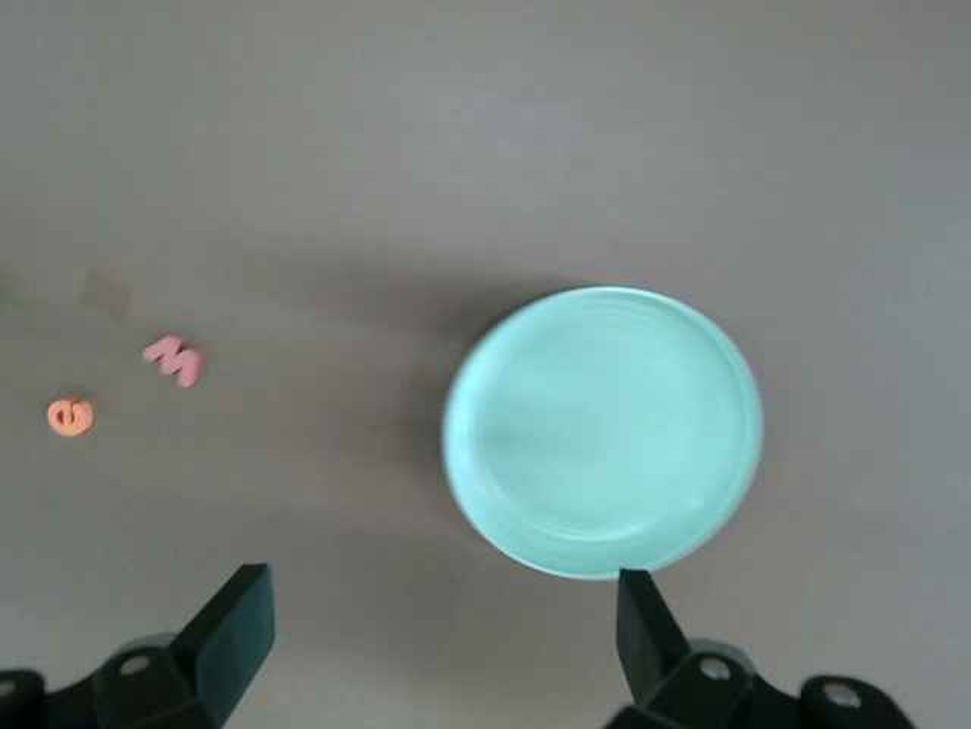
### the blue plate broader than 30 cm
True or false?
False.

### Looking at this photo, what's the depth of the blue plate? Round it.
Approx. 39 cm.

